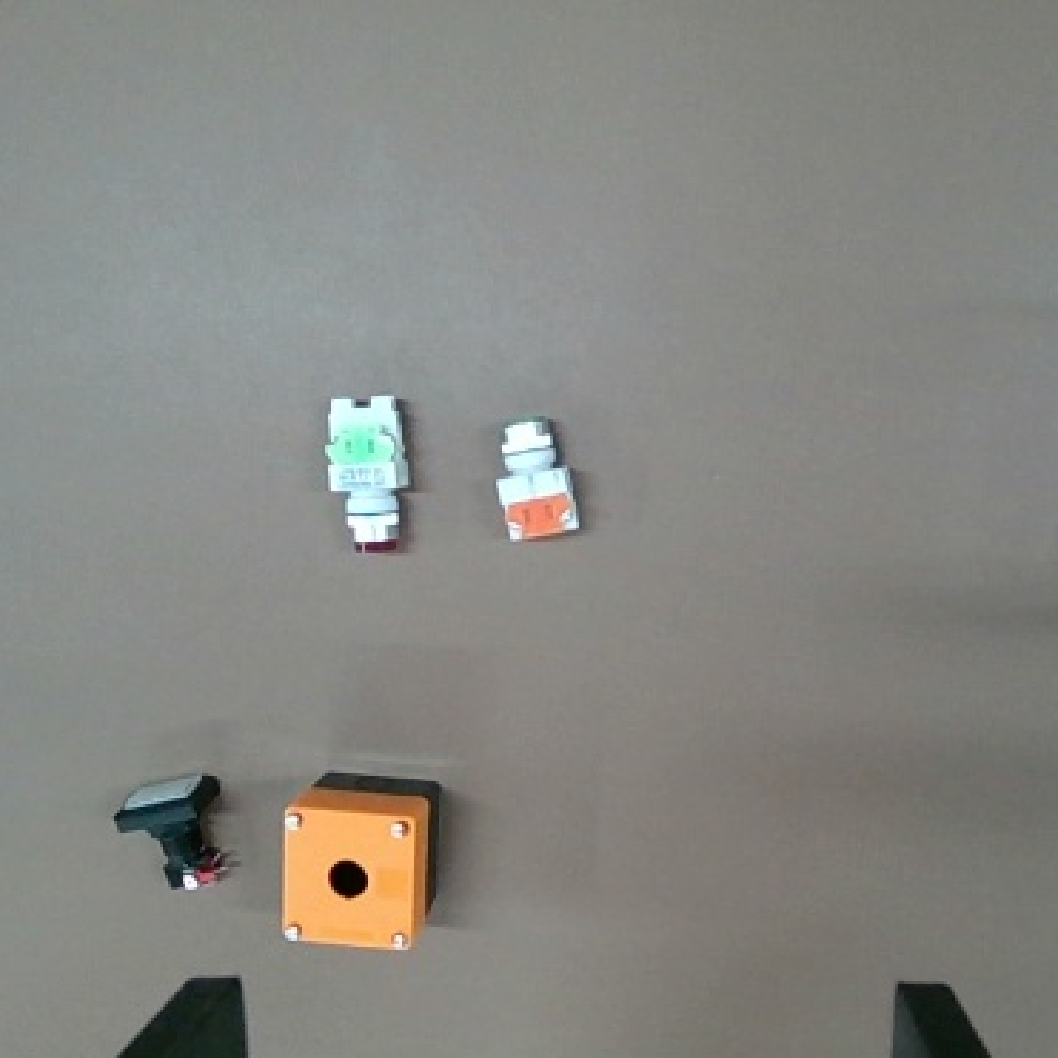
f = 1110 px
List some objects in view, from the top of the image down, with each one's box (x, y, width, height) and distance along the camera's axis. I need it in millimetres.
white electrical connector: [325, 396, 86, 157]; 592 mm
white electrical connector: [496, 416, 83, 126]; 588 mm
orange box: [282, 773, 157, 177]; 593 mm
black electrical switch: [114, 773, 117, 117]; 627 mm

